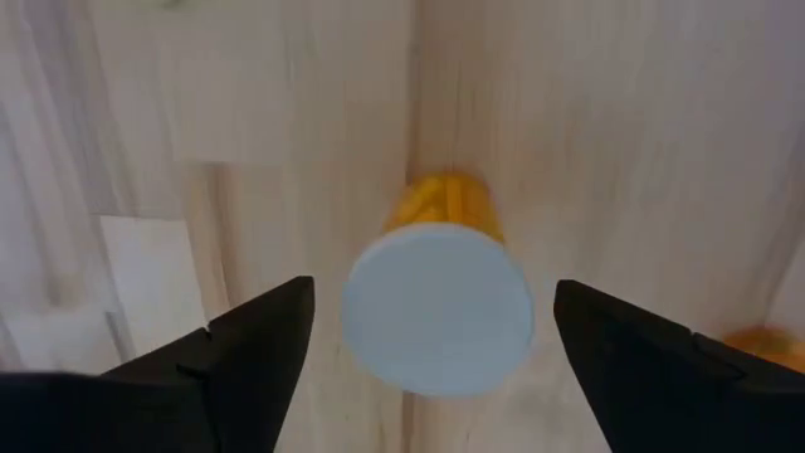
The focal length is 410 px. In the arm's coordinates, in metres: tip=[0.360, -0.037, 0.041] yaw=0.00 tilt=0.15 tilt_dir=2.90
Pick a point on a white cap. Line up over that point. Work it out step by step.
White cap: at (437, 315)
Spot straight below the gripper: (443, 302)
Error right in the picture ≈ 0.001 m
Error up in the picture ≈ 0.017 m (measured parallel to the ground, though from here the point appears below the landing spot)
Picture right, in the arm's axes = (cos(yaw), sin(yaw)) = (cos(0.00), sin(0.00)) = (1.000, 0.000)
Picture up, in the arm's axes = (-sin(yaw), cos(yaw)) = (0.000, 1.000)
Move = error right * picture right + error up * picture up = 0.001 * (1.000, 0.000) + 0.017 * (0.000, 1.000) = (0.001, 0.017) m
Target = tip + move = (0.360, -0.037) + (0.001, 0.017) = (0.361, -0.020) m
Distance to move = sqrt(0.001^2 + 0.017^2) = 0.017 m
Lined up to begin with (within 0.02 m)? 0.017 < 0.02, so yes
